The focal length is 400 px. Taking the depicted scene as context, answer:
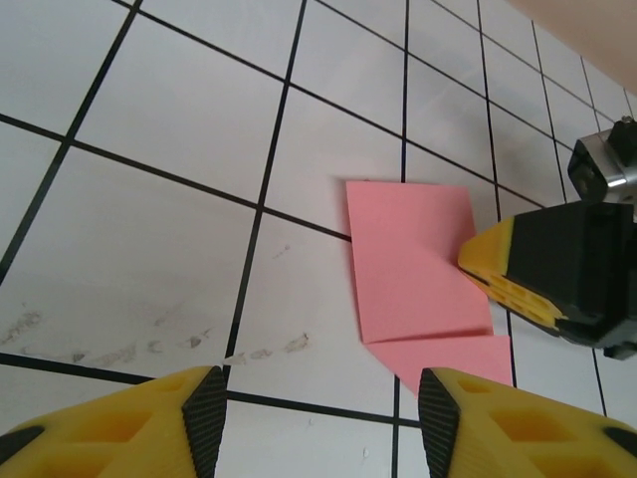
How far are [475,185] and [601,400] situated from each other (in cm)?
19.6

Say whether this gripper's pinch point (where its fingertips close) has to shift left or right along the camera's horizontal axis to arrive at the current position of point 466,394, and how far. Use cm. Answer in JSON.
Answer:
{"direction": "right", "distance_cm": 2.7}

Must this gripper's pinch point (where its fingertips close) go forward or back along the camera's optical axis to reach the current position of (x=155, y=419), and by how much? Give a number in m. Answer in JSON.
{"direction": "back", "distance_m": 0.026}

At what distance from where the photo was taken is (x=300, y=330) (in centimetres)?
21.0

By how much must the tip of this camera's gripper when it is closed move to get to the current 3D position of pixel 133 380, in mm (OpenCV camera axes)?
(-79, 25, 73)

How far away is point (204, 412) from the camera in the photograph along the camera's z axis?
0.268ft

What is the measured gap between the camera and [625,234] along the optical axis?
0.640 feet

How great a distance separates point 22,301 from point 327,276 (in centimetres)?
14.5

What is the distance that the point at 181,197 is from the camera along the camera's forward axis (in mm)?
204

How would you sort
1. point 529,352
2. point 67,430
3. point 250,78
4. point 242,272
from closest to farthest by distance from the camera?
point 67,430 < point 242,272 < point 250,78 < point 529,352

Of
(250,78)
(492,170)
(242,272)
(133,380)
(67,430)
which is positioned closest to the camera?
(67,430)

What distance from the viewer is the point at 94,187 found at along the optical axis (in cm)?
18.6

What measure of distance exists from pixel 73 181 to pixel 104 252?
0.04m

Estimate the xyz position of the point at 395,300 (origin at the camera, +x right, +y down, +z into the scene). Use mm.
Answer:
(49, 36, 244)

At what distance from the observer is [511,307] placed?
24.5 centimetres

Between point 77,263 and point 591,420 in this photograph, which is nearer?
point 591,420

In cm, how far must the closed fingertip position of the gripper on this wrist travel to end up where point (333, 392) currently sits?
12.1

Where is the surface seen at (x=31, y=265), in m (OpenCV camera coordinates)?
(-0.120, 0.010, 0.164)

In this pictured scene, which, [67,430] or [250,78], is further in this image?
[250,78]

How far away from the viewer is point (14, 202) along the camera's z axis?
16.9 centimetres

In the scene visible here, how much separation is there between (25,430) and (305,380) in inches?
5.88

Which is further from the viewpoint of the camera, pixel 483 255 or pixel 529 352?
pixel 529 352

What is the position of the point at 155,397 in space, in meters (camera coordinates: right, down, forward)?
(-0.031, 0.030, 0.074)

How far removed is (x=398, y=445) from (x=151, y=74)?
248 mm

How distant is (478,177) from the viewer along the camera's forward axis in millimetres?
332

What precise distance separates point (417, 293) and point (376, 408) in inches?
3.02

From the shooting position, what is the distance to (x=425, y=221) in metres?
0.28
